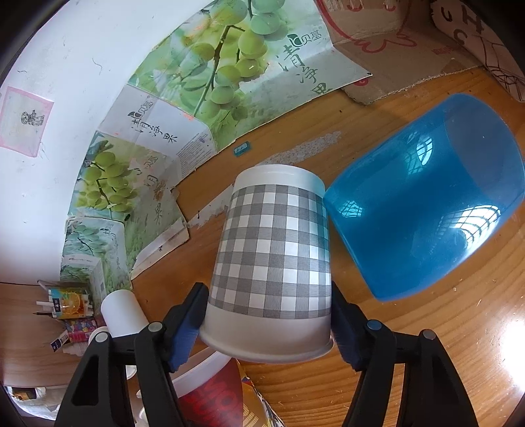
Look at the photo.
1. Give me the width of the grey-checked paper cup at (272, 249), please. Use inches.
2.1in
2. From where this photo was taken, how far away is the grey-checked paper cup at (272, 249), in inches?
3.1in
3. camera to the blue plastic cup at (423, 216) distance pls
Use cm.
5.7cm
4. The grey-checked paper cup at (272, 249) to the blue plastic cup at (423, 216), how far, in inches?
2.4in
